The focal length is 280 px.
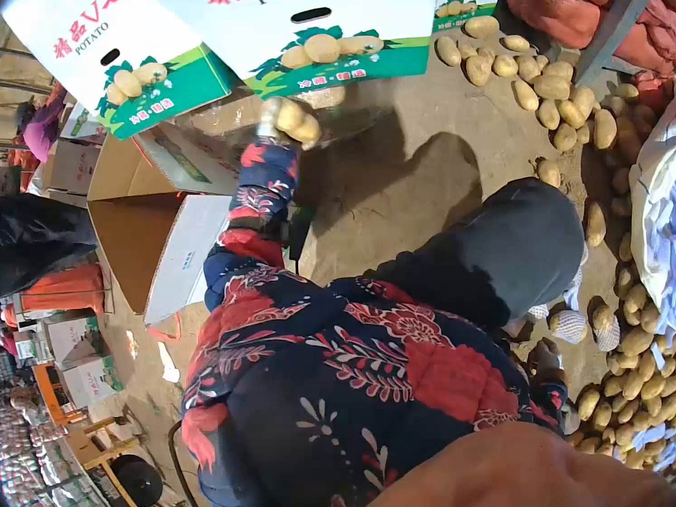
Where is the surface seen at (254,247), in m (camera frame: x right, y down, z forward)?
(-0.108, -0.007, 0.351)

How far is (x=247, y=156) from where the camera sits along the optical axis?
390mm

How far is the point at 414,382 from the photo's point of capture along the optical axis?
0.16 m

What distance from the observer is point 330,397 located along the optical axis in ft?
0.43

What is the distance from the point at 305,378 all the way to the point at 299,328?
51 millimetres

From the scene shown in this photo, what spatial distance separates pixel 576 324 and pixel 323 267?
763 mm

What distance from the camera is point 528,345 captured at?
623 mm

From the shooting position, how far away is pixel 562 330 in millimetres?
541

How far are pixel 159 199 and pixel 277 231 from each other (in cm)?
37.1

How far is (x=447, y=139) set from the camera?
682 mm

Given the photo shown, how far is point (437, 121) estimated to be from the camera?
0.68 metres

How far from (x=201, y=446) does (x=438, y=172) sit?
75.2cm

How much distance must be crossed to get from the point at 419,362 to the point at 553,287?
0.22 m

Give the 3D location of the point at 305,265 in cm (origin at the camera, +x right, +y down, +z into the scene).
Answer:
(-10.0, 3.8, 84.7)

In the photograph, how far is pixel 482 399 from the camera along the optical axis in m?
0.17

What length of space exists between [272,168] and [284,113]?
87mm

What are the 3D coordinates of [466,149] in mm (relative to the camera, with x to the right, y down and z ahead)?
(351, -287, 668)

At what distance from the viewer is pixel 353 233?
30.66 inches
